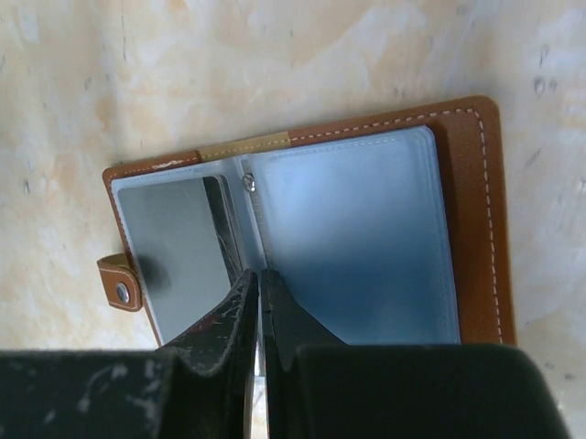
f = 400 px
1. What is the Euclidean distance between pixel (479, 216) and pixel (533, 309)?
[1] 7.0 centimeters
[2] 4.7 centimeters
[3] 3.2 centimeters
3
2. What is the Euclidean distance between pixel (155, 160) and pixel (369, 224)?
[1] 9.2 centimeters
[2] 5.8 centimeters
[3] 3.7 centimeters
1
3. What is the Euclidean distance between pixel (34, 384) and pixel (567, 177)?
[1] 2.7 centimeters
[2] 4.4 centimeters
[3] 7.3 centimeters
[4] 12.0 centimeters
4
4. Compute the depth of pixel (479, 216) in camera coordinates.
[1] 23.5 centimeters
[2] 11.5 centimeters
2
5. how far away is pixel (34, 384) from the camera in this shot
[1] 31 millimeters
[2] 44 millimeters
1
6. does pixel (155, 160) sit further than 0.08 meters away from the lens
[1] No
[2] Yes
2
